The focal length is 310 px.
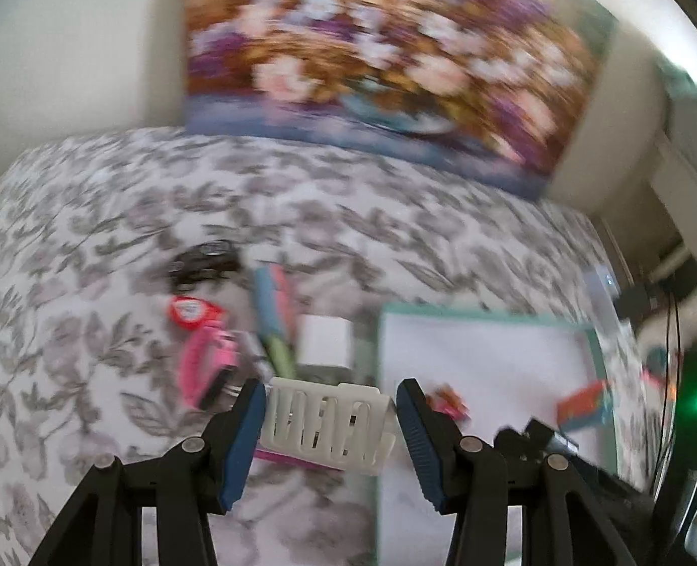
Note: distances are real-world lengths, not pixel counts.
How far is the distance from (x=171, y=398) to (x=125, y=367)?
2.18 inches

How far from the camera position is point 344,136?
16.18 inches

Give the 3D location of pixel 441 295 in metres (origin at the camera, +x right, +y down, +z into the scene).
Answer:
(0.096, 0.012, 0.309)

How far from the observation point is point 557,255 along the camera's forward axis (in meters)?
0.40

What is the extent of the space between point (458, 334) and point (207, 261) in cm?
24.6

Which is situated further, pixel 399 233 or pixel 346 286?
pixel 399 233

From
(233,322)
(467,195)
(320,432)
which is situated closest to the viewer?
(320,432)

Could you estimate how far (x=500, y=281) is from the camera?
0.34 metres

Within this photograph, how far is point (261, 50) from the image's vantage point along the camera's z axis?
1.028 ft

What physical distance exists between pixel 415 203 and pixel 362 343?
0.677ft

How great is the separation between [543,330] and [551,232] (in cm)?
21.6

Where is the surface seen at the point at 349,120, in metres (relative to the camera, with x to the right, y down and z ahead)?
(0.004, -0.229, 0.394)

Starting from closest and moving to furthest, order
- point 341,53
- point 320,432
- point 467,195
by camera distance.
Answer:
1. point 320,432
2. point 341,53
3. point 467,195

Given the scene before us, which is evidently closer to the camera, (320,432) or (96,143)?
(320,432)

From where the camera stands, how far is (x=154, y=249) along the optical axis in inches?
10.92

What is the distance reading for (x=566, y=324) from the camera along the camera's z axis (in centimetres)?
29.2

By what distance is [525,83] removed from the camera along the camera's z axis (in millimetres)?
315

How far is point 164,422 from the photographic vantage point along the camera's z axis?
19.5 cm

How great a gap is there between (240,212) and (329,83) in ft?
0.71

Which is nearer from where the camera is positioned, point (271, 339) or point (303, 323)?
point (271, 339)

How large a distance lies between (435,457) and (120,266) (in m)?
0.33

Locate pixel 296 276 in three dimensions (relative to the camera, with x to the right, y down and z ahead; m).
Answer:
(-0.049, -0.006, 0.290)

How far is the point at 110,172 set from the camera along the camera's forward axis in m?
0.33
